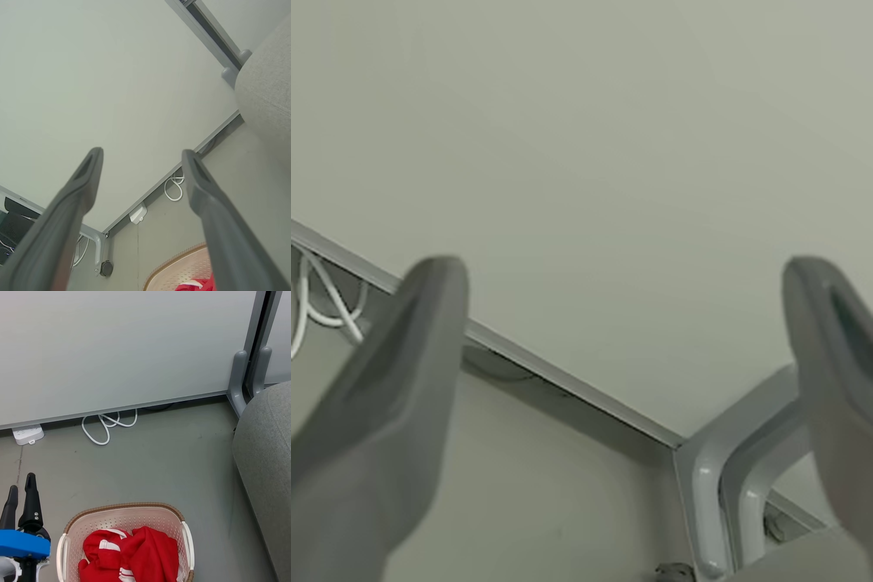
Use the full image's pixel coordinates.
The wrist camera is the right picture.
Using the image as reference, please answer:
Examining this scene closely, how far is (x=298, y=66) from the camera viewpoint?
0.680 metres

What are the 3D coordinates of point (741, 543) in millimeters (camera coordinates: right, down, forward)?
(181, 280, 959)

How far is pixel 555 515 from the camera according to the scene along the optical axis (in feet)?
2.874

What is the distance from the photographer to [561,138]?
72.2 cm

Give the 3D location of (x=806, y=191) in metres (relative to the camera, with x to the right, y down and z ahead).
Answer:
(0.207, -0.091, 0.760)

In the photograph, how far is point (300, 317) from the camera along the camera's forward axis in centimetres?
81.9

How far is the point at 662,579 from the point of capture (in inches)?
34.38

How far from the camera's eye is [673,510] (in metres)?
1.008

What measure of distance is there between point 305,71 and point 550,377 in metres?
0.395

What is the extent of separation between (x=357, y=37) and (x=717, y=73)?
0.944ft

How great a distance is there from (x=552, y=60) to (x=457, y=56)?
2.99 inches

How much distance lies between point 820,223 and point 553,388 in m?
0.381

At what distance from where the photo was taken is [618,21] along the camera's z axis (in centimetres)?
65.3

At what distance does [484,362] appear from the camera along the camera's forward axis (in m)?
0.943

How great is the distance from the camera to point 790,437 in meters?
0.969

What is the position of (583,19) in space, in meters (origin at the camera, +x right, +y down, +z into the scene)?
(0.002, -0.214, 0.653)

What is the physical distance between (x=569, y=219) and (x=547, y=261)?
2.11 inches
